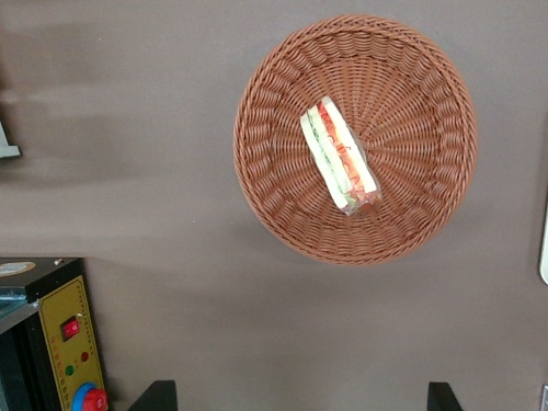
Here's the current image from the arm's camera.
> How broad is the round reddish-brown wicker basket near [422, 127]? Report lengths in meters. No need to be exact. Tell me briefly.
Around 0.29 m, I'd say.
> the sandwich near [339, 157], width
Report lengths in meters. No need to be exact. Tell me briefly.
About 0.05 m.
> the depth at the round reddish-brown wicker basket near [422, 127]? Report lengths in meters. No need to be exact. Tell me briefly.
Maybe 0.54 m.
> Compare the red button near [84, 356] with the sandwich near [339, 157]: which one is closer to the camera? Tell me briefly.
The sandwich, I think.
